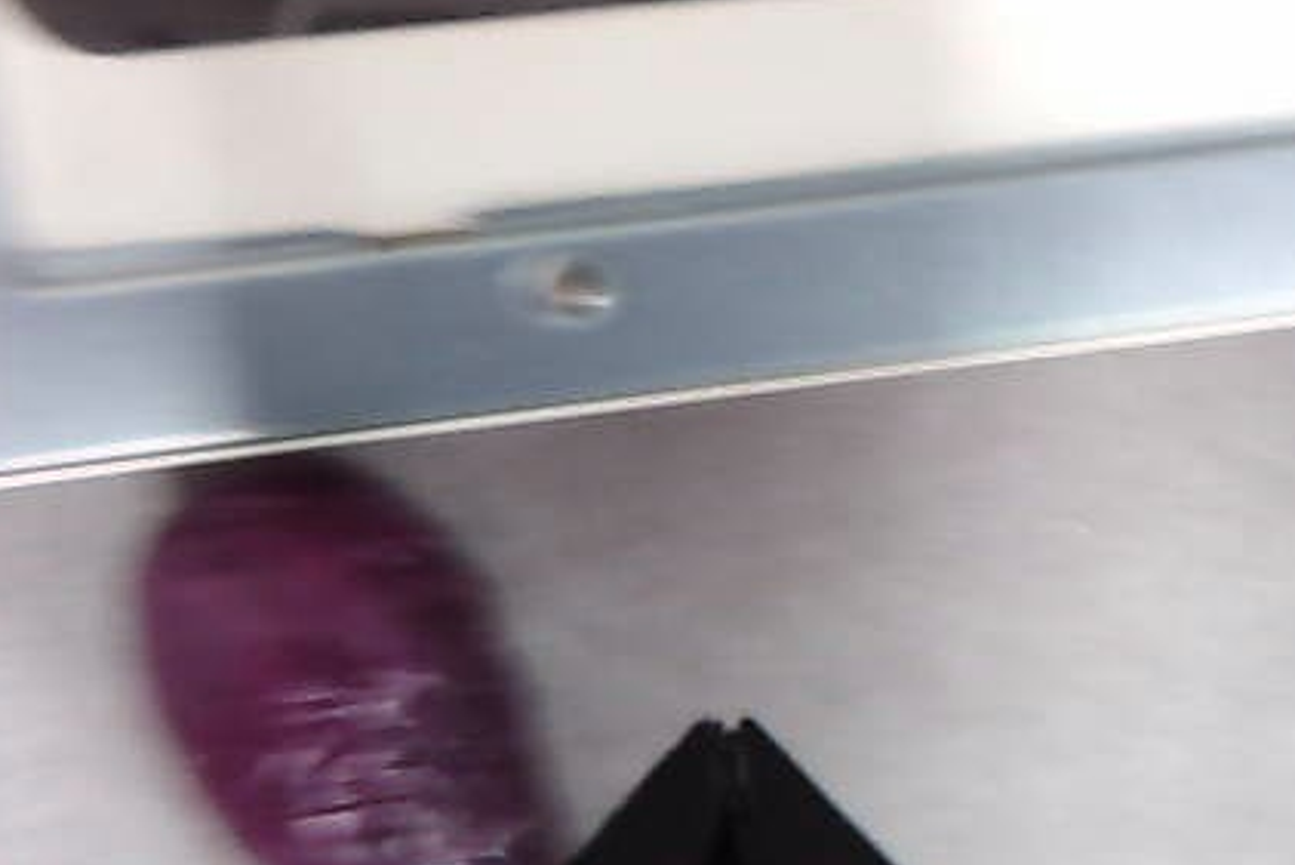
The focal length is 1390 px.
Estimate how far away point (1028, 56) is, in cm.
15.5
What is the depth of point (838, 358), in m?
0.158
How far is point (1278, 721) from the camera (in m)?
0.241
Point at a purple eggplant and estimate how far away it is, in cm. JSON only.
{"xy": [342, 712], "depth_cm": 17.7}
